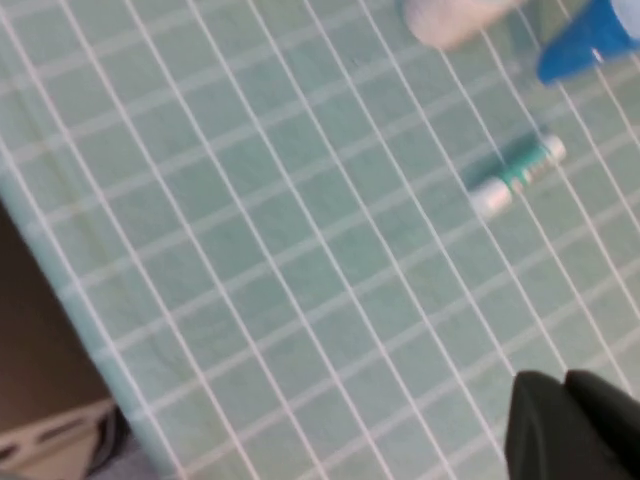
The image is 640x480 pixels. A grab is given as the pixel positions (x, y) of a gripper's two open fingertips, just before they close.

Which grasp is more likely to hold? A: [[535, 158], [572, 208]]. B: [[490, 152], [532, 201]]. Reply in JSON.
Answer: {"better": "B", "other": "finger_hits_object"}

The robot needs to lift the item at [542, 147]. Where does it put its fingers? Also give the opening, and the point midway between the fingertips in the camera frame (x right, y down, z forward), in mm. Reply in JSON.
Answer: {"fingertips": [[500, 153], [534, 193]], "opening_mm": 41, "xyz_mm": [162, -59, 480]}

